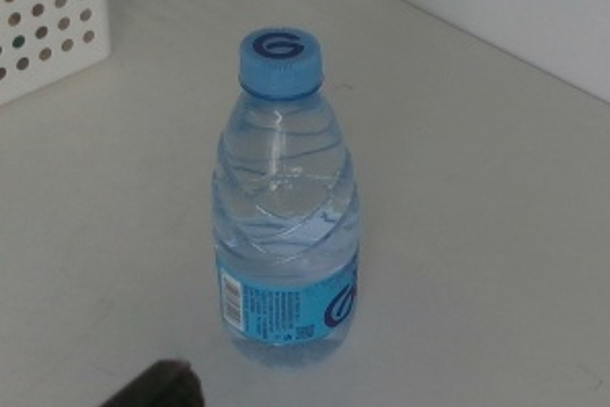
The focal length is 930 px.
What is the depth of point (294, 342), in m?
0.41
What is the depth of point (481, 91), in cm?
63.8
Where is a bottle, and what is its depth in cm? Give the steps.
Location: (284, 181)
Opposite edges: (212, 196), (356, 196)
Apparent span = 356 - 212 = 144 px
Physical span: about 5.8 cm
Depth = focal length * physical span / apparent span = 930 * 5.8 / 144 = 37.5 cm
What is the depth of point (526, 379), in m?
0.44
